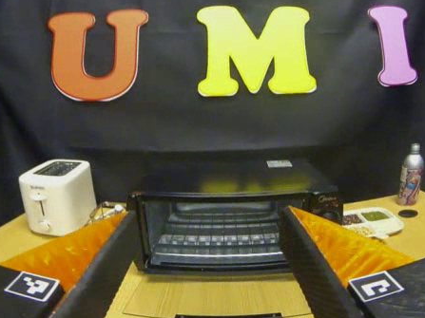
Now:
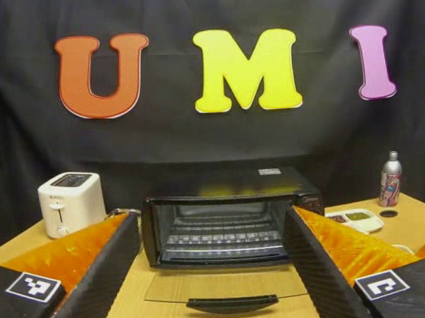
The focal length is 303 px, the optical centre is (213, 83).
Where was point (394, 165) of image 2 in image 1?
[415, 159]
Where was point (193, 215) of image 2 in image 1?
[191, 211]
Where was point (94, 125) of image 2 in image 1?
[88, 108]
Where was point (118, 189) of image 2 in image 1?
[112, 179]
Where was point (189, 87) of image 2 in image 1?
[192, 68]
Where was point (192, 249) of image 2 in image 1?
[187, 251]
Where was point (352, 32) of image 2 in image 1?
[370, 13]
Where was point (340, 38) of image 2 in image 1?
[358, 18]
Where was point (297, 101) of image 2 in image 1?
[310, 85]
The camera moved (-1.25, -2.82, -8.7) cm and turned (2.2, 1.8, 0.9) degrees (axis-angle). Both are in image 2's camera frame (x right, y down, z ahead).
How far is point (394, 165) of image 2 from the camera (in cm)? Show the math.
In image 1: (415, 159)
Lens distortion: too large to triangulate
Estimated depth ≈ 69.1 cm
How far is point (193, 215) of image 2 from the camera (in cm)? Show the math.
In image 1: (191, 211)
Lens distortion: too large to triangulate
Estimated depth ≈ 67.3 cm
